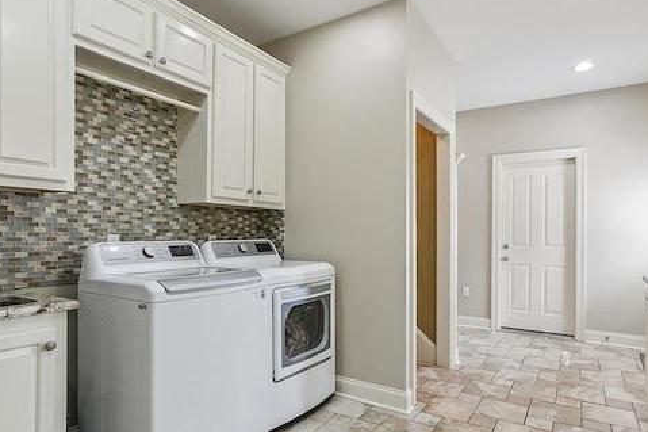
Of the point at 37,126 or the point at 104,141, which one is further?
the point at 104,141

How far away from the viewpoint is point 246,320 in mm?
2021

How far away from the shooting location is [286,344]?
2.37 metres

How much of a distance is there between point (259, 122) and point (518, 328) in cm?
374

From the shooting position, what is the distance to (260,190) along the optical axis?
286 cm

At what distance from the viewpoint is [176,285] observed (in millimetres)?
1719

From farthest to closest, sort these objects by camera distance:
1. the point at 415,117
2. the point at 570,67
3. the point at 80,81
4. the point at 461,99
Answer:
the point at 461,99 → the point at 570,67 → the point at 415,117 → the point at 80,81

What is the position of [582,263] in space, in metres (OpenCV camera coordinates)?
(2.72, 0.50, 4.12)

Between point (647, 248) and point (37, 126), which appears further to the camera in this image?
point (647, 248)

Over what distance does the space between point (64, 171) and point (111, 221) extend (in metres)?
0.54

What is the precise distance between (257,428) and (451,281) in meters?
2.00

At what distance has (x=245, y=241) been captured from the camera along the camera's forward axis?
2737 mm

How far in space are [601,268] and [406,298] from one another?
2.77 m

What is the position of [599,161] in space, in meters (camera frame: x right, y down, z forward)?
(2.88, -0.56, 4.13)

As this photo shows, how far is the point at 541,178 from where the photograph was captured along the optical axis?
175 inches

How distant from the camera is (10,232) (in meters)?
1.95

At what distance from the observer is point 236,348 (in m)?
1.95

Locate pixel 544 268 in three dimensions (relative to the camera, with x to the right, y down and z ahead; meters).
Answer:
(2.47, 0.59, 4.41)

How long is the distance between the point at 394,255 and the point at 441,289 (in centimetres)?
101

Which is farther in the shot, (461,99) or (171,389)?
(461,99)

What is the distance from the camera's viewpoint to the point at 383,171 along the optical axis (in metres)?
2.69

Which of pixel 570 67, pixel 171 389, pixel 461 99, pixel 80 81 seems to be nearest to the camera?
pixel 171 389

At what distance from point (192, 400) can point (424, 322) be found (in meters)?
2.37
